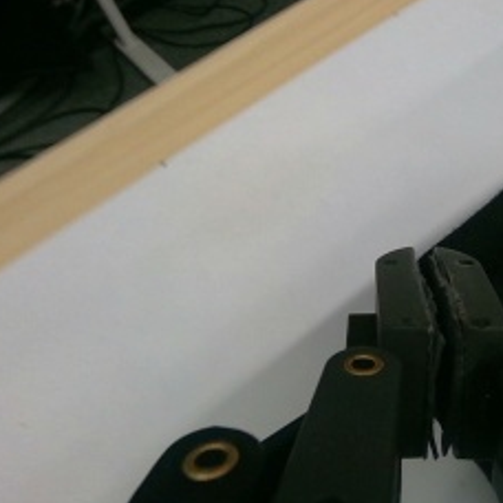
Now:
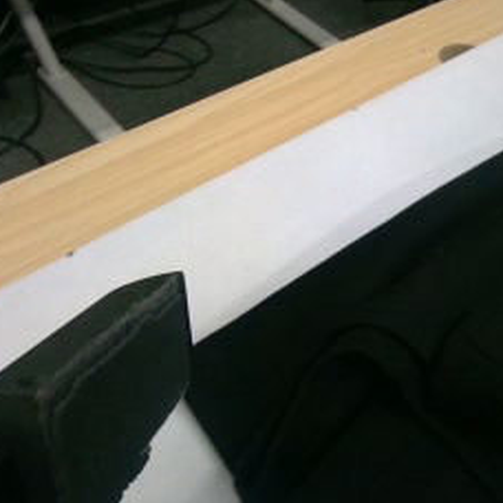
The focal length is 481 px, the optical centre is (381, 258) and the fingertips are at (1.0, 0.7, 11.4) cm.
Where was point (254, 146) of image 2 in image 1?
[308, 62]
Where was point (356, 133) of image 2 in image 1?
[399, 35]
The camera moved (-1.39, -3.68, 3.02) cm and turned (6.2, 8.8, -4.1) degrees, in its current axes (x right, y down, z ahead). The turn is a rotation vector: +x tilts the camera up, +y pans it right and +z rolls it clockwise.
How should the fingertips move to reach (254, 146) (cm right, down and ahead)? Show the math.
In image 1: (308, 62)
Lens distortion: small
With the camera's turn undone = (308, 62) rotated by (-6.2, -8.8, 4.1) degrees = (247, 108)
Parallax in y = 108 − 146 = -38 px
Pixels from centre = 108 − 258 = -150 px
Depth = (focal length × move down − pixels from centre × move ahead) / parallax = (481 × (-3.68) − (-150) × 3.02) / (-38) = (-1770.08 − (-453)) / (-38) = -1317.08 / (-38) = 34.7 cm
Right of the camera = (x − centre x) × depth / focal length = (254 − 381) × 34.7 / 481 = -9.2 cm
Down from the camera = (y − centre y) × depth / focal length = (146 − 258) × 34.7 / 481 = -8.1 cm
Offset = (right, down, depth) − fingertips = (-9.2, -8.1, 34.7) − (1.0, 0.7, 11.4) = (-10.2, -8.8, 23.3) cm
If I closed now, would that point be between the fingertips? no
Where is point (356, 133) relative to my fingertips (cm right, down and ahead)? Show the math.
In image 1: (399, 35)
Lens distortion: small
With the camera's turn undone = (399, 35) rotated by (-6.2, -8.8, 4.1) degrees = (339, 94)
Parallax in y = 94 − 133 = -39 px
Pixels from centre = 94 − 258 = -164 px
Depth = (focal length × move down − pixels from centre × move ahead) / parallax = (481 × (-3.68) − (-164) × 3.02) / (-39) = (-1770.08 − (-495.28)) / (-39) = -1274.8 / (-39) = 32.7 cm
Right of the camera = (x − centre x) × depth / focal length = (356 − 381) × 32.7 / 481 = -1.7 cm
Down from the camera = (y − centre y) × depth / focal length = (133 − 258) × 32.7 / 481 = -8.5 cm
Offset = (right, down, depth) − fingertips = (-1.7, -8.5, 32.7) − (1.0, 0.7, 11.4) = (-2.7, -9.2, 21.3) cm
If I closed now, would that point be between the fingertips? no
